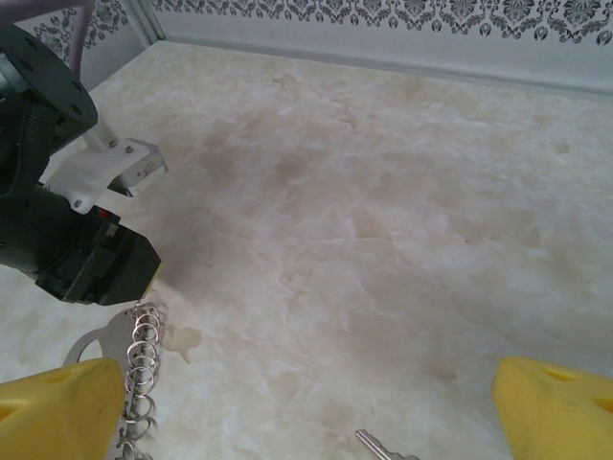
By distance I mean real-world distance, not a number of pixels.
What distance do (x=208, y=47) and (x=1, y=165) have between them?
582mm

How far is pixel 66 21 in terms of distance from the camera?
675 mm

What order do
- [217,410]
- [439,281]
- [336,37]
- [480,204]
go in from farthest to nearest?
[336,37] → [480,204] → [439,281] → [217,410]

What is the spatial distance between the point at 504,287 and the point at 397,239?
9.7 cm

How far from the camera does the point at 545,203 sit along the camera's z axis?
334 millimetres

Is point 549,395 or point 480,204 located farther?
point 480,204

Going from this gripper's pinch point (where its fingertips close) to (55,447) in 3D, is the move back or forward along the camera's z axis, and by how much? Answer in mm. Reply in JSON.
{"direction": "back", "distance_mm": 22}

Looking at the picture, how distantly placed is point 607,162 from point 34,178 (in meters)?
0.451

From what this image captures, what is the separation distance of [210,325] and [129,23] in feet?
2.376

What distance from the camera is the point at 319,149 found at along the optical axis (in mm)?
443

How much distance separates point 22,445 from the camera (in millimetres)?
63

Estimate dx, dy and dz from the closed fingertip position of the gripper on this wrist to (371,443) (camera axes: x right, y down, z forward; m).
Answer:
(0.043, 0.106, 0.159)

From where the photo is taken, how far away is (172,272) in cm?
38.0

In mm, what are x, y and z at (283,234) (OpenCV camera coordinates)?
(-24, 0, 379)

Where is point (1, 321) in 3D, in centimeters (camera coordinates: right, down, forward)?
(-31.9, 9.1, 38.9)

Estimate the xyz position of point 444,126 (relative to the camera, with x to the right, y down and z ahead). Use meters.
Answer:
(0.155, -0.120, 0.422)

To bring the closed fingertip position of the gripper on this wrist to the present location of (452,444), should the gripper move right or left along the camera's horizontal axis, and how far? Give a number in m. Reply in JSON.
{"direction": "right", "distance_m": 0.094}

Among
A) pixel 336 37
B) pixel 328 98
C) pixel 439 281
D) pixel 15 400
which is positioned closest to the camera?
pixel 15 400

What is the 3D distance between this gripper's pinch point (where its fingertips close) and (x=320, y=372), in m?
0.208

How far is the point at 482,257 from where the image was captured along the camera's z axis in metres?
0.316

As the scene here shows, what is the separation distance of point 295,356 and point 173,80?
0.536m

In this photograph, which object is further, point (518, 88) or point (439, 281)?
point (518, 88)

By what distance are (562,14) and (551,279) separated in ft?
0.980

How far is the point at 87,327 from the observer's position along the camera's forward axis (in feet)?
1.183

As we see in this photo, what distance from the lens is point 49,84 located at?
19.3 centimetres

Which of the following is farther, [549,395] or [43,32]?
[43,32]

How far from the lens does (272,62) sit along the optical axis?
59.5 centimetres
